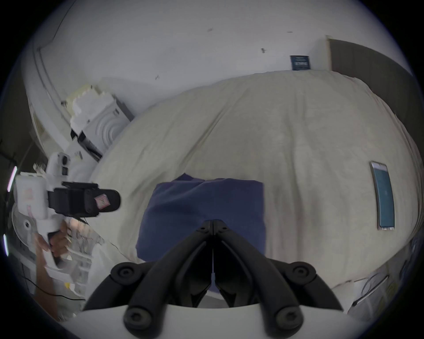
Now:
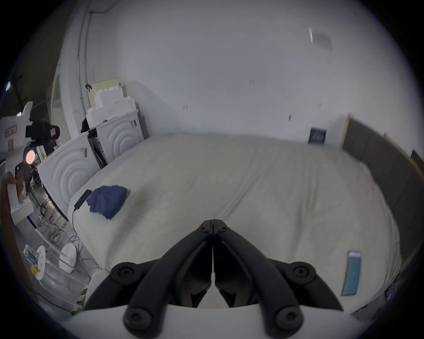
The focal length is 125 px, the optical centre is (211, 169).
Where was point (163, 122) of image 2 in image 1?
[142, 99]
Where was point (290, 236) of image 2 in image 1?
[280, 145]
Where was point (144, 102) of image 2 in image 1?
[118, 90]
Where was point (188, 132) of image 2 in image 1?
[168, 99]
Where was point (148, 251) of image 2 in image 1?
[132, 204]
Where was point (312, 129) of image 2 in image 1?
[291, 57]
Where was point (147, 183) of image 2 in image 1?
[132, 150]
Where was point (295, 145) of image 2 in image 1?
[276, 72]
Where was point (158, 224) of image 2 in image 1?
[140, 176]
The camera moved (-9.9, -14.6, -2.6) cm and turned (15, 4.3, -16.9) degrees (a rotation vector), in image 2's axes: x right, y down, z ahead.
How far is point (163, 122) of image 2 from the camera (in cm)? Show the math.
Same point in image 1: (142, 99)
Lens distortion: too large to triangulate
Estimated depth ~ 131.1 cm
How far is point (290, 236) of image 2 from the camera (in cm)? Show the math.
Same point in image 1: (280, 145)
Lens distortion: too large to triangulate
Estimated depth ~ 29.7 cm
